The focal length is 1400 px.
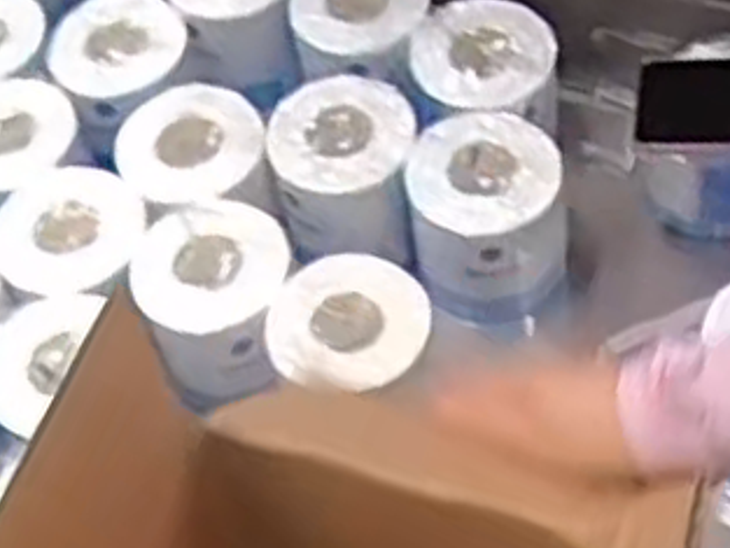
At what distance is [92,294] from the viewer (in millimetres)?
881

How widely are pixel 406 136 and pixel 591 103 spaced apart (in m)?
0.23

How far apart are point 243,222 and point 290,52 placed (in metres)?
0.18

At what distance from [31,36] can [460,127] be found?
33.4cm

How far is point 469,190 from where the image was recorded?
2.959 ft

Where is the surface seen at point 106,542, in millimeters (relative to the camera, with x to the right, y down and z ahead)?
(-95, 98, 518)

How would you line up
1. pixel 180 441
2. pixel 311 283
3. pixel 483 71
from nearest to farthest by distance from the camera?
pixel 180 441
pixel 311 283
pixel 483 71

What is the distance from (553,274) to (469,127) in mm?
115

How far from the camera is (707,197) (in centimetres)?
99.7

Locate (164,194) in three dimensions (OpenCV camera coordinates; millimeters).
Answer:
(-131, -52, 919)

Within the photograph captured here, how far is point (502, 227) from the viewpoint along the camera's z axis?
0.88 meters

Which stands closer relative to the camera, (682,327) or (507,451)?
(507,451)

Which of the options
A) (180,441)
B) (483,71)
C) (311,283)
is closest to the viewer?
(180,441)

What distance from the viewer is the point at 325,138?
3.106 feet

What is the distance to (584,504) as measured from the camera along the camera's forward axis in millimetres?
541

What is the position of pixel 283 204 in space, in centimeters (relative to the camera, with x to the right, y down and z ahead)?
(-5.5, -4.7, 95.2)

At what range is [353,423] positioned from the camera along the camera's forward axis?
1.879 ft

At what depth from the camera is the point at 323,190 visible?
3.018 feet

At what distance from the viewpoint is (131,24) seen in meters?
1.02

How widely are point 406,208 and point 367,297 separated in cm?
8.6

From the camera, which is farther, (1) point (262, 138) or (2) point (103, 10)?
(2) point (103, 10)

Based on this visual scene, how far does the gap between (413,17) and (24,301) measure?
1.104ft

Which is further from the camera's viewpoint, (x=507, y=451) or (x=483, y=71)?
(x=483, y=71)
